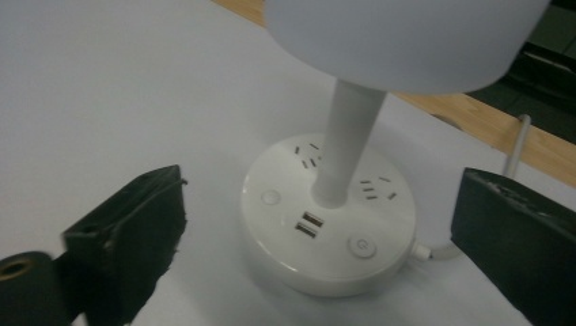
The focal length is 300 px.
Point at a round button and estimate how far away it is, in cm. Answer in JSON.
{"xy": [360, 242], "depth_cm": 17.4}
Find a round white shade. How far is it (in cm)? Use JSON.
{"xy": [406, 45], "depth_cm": 8.4}
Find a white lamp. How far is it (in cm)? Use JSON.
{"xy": [329, 211], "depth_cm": 18.7}
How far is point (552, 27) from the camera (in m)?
1.169
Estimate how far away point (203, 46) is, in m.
0.356
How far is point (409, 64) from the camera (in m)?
0.088
